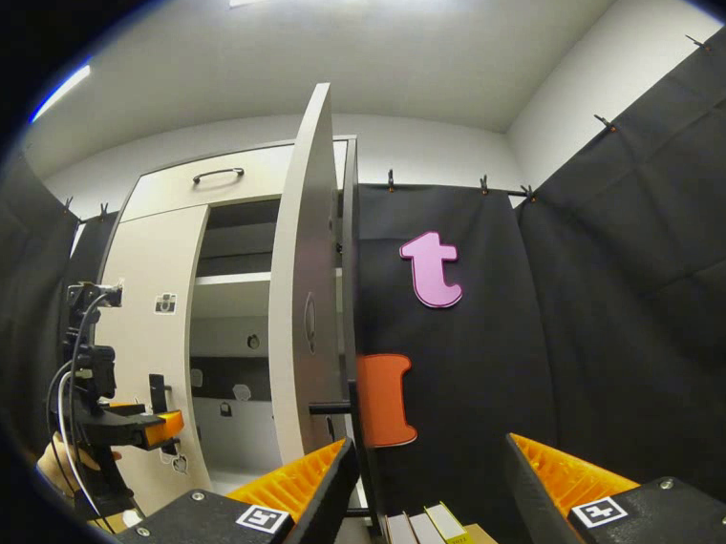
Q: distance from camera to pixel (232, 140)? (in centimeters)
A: 204.3
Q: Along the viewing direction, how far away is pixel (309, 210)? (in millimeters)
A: 270
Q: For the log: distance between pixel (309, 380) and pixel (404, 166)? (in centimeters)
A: 208.9
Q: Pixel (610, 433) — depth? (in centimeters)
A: 55.7
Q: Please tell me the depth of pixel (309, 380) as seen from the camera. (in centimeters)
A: 21.8
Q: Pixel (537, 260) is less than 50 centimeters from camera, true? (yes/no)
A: No
